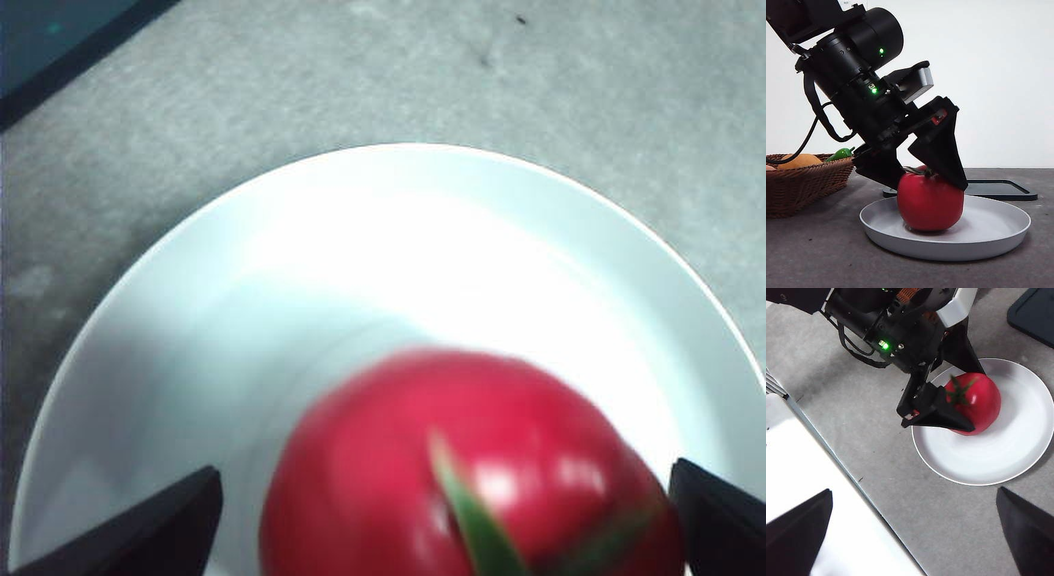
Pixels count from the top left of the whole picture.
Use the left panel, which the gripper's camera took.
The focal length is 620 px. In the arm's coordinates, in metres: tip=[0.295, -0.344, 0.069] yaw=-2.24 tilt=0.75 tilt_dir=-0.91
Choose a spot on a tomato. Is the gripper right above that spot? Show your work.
Tomato: at (450, 547)
Spot straight below the gripper: (453, 479)
Offset right in the picture ≈ -0.007 m
Offset up in the picture ≈ -0.013 m
Picture right, in the arm's axes = (cos(yaw), sin(yaw)) = (cos(-2.24), sin(-2.24)) = (-0.620, -0.784)
Picture up, in the arm's axes = (-sin(yaw), cos(yaw)) = (0.784, -0.620)
Move = offset right * picture right + offset up * picture up = -0.007 * (-0.620, -0.784) + (-0.013) * (0.784, -0.620) = (-0.006, 0.014) m
New position = tip + move = (0.295, -0.344) + (-0.006, 0.014) = (0.289, -0.330) m
Distance to move = sqrt((-0.006)^2 + 0.014^2) = 0.015 m
Lined up (within 0.02 m)? 0.015 < 0.02, so yes
